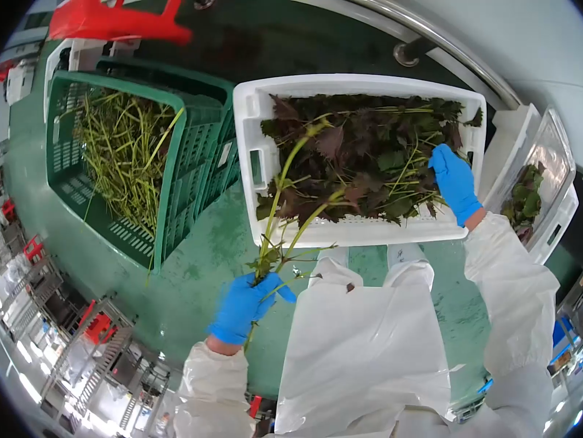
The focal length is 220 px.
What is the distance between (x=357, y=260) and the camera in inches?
40.12

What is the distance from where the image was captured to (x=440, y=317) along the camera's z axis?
3.840 ft

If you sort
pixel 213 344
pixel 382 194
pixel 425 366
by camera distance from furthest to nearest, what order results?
pixel 382 194 → pixel 425 366 → pixel 213 344

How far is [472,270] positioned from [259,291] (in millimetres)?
348

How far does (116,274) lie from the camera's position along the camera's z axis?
1.495 metres

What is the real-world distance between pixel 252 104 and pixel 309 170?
0.227 meters

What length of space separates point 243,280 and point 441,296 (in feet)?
4.329

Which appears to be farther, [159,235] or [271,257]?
[159,235]

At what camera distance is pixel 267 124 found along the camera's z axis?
55.6 centimetres

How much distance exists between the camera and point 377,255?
1008 millimetres

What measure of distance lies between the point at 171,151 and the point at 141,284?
160.3cm

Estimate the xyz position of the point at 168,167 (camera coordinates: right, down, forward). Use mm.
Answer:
(-211, -87, 335)

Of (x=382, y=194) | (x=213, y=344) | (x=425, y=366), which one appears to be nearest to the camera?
(x=213, y=344)

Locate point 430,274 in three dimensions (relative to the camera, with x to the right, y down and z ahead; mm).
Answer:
(453, 187, 619)

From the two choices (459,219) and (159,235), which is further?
(159,235)

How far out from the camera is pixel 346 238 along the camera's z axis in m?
0.542

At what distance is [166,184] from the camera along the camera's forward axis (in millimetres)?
348

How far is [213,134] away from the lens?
18.40 inches

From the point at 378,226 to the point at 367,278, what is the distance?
61.8 cm

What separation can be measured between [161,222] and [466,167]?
21.94 inches

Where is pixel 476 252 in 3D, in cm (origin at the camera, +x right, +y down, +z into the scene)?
(29.2, 5.5, 26.3)

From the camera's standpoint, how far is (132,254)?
46.7 centimetres
